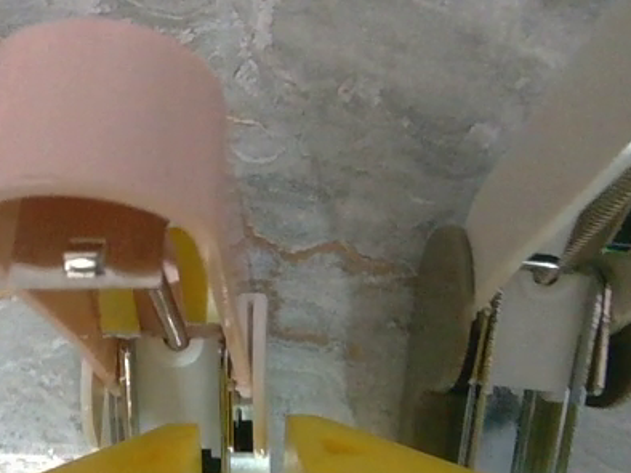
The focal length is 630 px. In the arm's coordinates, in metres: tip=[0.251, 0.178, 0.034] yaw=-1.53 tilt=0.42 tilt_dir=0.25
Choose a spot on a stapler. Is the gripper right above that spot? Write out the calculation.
Stapler: pixel (82, 87)
Going straight down, the gripper lands at: (245, 439)
Gap right in the image ≈ -0.007 m
Gap up in the image ≈ 0.046 m
Image right, in the arm's axes = (cos(yaw), sin(yaw)) = (cos(-1.53), sin(-1.53)) = (0.041, -0.999)
Image up, in the arm's axes = (-sin(yaw), cos(yaw)) = (0.999, 0.041)
Move = gap right · image right + gap up · image up = -0.007 · (0.041, -0.999) + 0.046 · (0.999, 0.041) = (0.046, 0.009) m
New position = tip + move = (0.251, 0.178) + (0.046, 0.009) = (0.297, 0.187) m
Distance to move = √(0.046² + 0.009²) = 0.047 m
Lined up (within 0.02 m)? 0.047 ≥ 0.02, so no
